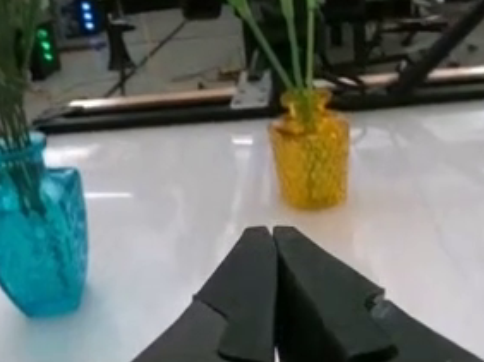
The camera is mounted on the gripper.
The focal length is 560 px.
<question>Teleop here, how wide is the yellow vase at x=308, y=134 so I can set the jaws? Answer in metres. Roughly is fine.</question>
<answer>0.07m or so.</answer>
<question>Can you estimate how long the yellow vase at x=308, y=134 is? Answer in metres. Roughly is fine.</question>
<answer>0.11m or so.</answer>
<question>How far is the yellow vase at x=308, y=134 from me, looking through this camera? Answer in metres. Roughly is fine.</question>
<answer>That's 0.49m.</answer>
